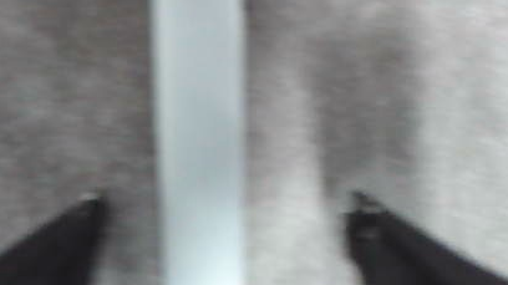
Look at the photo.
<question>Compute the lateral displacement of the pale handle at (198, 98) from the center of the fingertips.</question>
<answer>left: 0.007 m</answer>
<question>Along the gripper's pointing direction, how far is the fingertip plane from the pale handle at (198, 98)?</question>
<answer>0.012 m</answer>
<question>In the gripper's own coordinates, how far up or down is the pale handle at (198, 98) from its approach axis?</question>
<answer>up: 0.027 m</answer>
